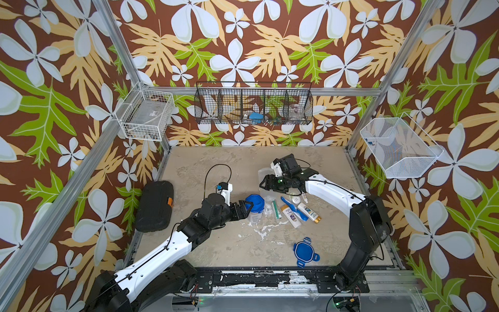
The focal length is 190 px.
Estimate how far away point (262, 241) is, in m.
0.86
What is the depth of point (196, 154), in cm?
120.7
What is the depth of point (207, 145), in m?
1.27
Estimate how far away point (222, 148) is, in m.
1.25
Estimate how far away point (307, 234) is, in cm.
88.5
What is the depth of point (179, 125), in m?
1.14
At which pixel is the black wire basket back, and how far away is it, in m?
(242, 103), 0.988 m
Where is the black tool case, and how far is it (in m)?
(154, 206), 0.902 m
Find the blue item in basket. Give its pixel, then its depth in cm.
(255, 117), 96.1 cm
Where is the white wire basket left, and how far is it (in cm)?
(146, 114), 86.8 cm
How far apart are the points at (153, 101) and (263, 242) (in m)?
0.87
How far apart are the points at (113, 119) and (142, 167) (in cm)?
30.4
